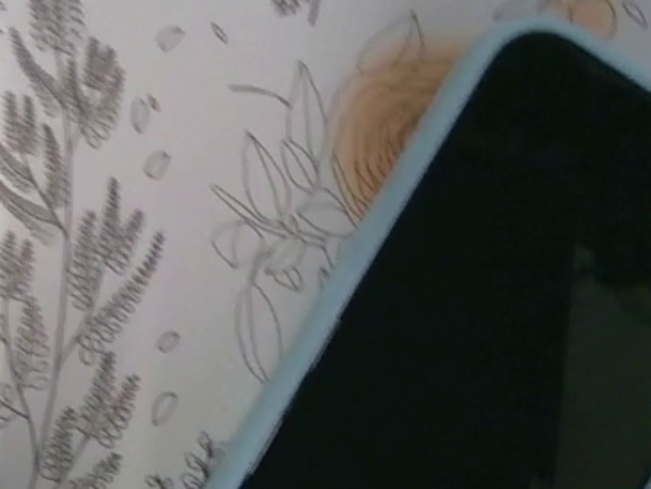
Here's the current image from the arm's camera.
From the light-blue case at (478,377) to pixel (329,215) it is 1.7 inches.
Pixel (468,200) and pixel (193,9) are 2.5 inches apart.
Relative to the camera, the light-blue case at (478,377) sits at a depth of 6.2 inches.
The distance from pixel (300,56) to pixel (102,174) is 1.8 inches.
